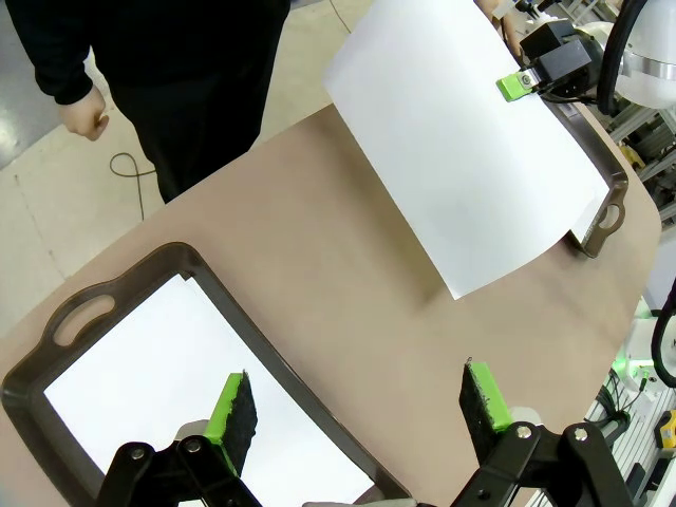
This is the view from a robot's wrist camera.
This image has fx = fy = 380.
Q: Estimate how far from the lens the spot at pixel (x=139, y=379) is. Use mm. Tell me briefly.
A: 339 millimetres, roughly.
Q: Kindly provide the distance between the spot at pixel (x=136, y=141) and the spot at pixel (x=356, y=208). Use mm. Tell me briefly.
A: They're about 1280 millimetres apart.
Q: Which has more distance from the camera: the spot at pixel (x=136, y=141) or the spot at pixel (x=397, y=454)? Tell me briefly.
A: I think the spot at pixel (x=136, y=141).
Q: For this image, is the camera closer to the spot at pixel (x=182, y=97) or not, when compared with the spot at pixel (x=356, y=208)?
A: No
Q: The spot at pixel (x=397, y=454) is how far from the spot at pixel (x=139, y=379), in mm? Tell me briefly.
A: It comes to 289 millimetres.
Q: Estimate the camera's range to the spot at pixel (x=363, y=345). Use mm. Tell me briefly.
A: It's roughly 413 millimetres from the lens.
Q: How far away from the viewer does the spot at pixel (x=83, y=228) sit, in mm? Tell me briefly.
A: Looks like 1189 millimetres.
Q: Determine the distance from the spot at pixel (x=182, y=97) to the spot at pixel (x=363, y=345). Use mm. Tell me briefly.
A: The distance is about 466 millimetres.
